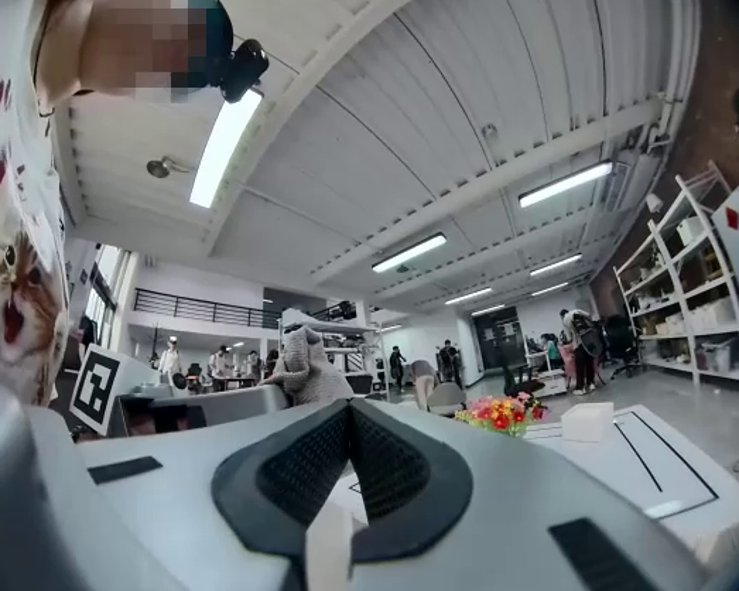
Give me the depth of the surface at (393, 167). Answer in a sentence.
It's 2.0 m away.
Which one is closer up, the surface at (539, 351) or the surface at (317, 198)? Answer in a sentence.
It looks like the surface at (317, 198) is nearer.
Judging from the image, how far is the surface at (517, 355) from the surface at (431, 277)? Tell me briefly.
Straight line: 3.5 m.
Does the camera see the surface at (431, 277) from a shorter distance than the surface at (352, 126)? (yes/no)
No
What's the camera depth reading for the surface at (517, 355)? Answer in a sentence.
Its depth is about 5.3 m.
